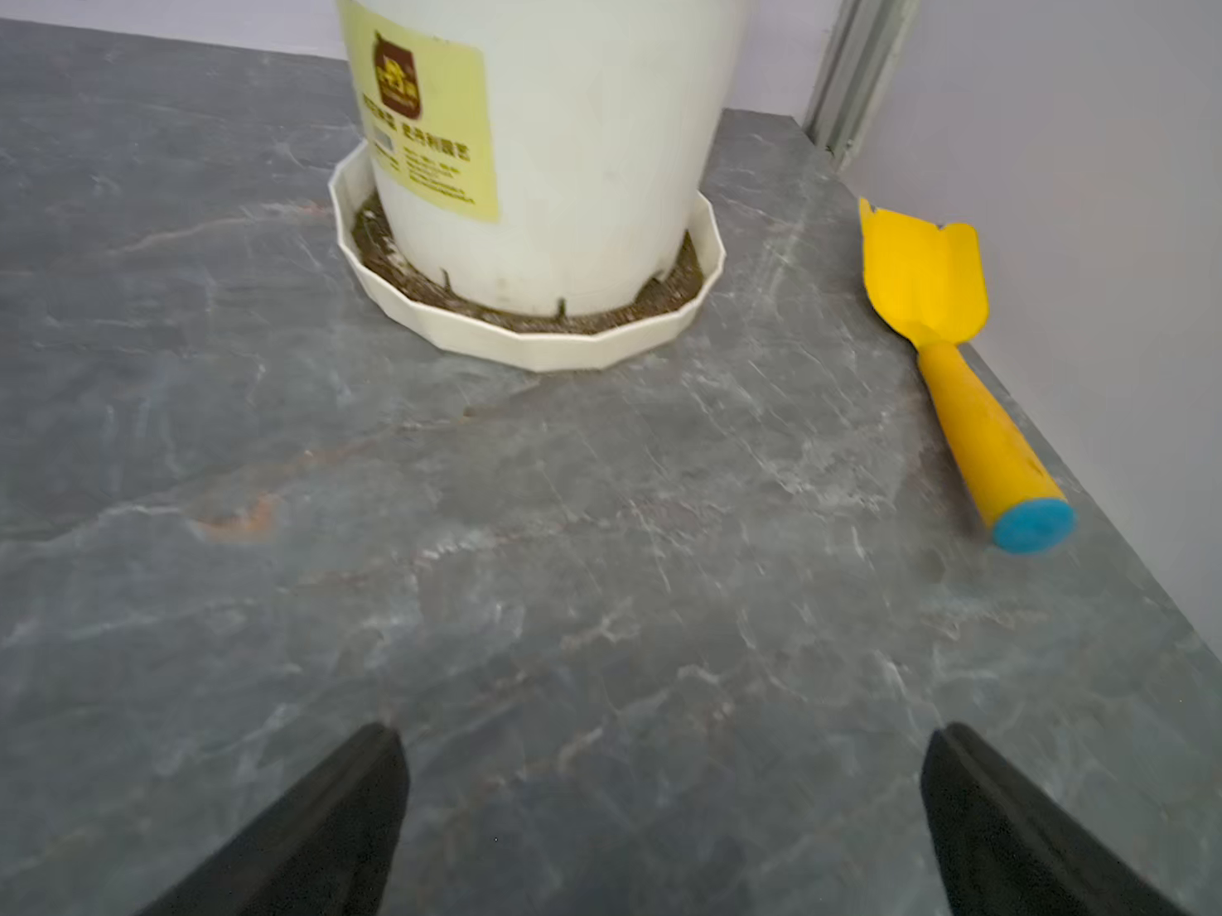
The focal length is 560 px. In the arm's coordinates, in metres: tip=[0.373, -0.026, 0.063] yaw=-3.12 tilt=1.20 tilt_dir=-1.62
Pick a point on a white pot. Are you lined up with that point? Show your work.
White pot: at (548, 132)
Where the gripper would land if lowered straight down: (624, 819)
Error right in the picture ≈ -0.041 m
Error up in the picture ≈ 0.153 m
Picture right, in the arm's axes = (cos(yaw), sin(yaw)) = (cos(-3.12), sin(-3.12)) = (-1.000, -0.022)
Picture up, in the arm's axes = (-sin(yaw), cos(yaw)) = (0.022, -1.000)
Move = error right * picture right + error up * picture up = -0.041 * (-1.000, -0.022) + 0.153 * (0.022, -1.000) = (0.044, -0.152) m
New position = tip + move = (0.373, -0.026) + (0.044, -0.152) = (0.417, -0.178) m
Length of the move = sqrt(0.044^2 + (-0.152)^2) = 0.158 m
Lined up (within 0.02 m)? 0.158 >= 0.02, so no
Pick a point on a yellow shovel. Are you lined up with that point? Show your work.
Yellow shovel: at (970, 417)
Where the gripper would land if lowered straight down: (624, 819)
Error right in the picture ≈ 0.124 m
Error up in the picture ≈ 0.123 m
Picture right, in the arm's axes = (cos(yaw), sin(yaw)) = (cos(-3.12), sin(-3.12)) = (-1.000, -0.022)
Picture up, in the arm's axes = (-sin(yaw), cos(yaw)) = (0.022, -1.000)
Move = error right * picture right + error up * picture up = 0.124 * (-1.000, -0.022) + 0.123 * (0.022, -1.000) = (-0.121, -0.126) m
New position = tip + move = (0.373, -0.026) + (-0.121, -0.126) = (0.252, -0.152) m
Length of the move = sqrt((-0.121)^2 + (-0.126)^2) = 0.175 m
Lined up (within 0.02 m)? 0.175 >= 0.02, so no
